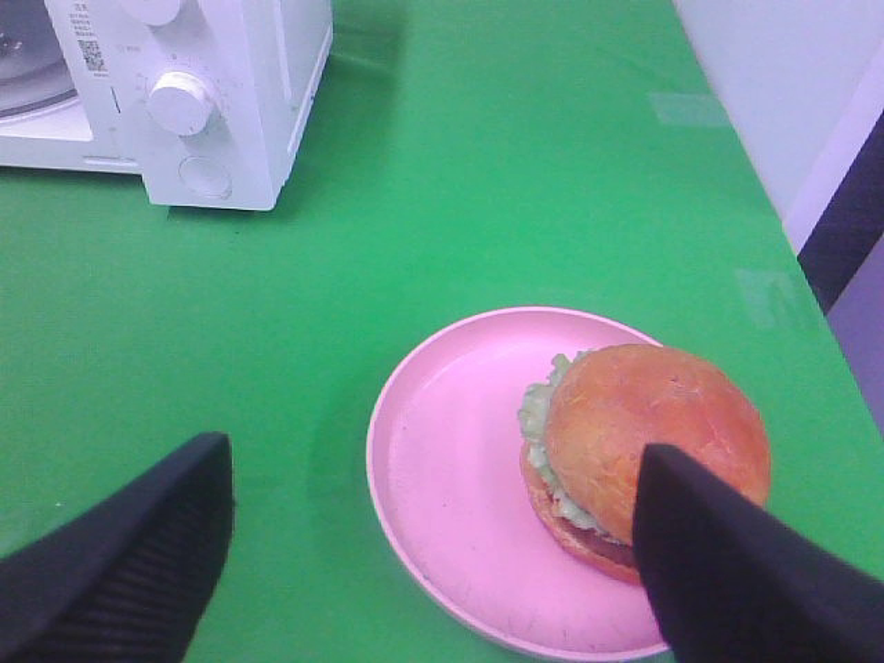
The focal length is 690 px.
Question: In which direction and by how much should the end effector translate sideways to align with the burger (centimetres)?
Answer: 9.1 right

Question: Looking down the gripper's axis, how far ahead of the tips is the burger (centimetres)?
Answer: 15.3

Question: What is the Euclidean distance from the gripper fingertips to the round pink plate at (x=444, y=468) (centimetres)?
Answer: 27.4

